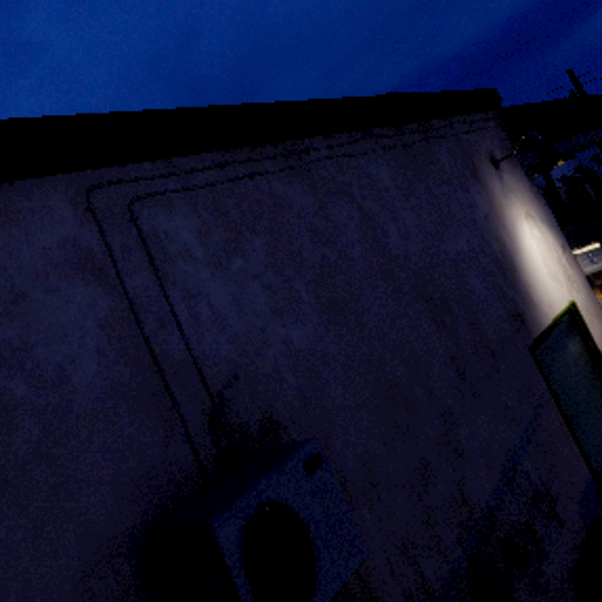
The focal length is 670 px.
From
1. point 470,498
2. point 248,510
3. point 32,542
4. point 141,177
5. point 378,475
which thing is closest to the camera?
point 32,542

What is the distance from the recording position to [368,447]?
4122 millimetres

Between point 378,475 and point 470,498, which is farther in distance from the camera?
point 470,498

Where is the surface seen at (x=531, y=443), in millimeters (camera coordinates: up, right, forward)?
(-1089, 1745, 5836)

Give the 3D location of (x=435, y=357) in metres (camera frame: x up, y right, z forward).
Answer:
(-0.39, 0.92, 5.13)

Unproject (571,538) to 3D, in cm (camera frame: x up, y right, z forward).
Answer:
(-176, 198, 576)

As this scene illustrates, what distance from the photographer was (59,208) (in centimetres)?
289

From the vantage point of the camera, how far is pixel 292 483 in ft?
9.46

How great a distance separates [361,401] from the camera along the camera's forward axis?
4.23m

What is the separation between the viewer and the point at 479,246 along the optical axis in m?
6.52

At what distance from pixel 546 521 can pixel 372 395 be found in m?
2.06

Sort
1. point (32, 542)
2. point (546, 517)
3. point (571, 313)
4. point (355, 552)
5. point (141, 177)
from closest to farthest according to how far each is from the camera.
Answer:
point (32, 542) → point (355, 552) → point (141, 177) → point (546, 517) → point (571, 313)

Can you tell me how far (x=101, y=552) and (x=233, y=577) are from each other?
517 millimetres

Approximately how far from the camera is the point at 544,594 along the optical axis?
16.8 ft

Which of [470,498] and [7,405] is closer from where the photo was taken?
[7,405]

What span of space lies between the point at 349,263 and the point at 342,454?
134cm

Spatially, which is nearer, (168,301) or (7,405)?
(7,405)

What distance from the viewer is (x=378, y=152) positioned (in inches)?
222

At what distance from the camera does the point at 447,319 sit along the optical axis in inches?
216

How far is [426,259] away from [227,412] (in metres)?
2.79

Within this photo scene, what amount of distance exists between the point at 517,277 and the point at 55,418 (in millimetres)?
5339

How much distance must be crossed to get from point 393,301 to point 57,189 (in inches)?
107

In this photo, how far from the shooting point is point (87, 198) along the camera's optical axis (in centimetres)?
302
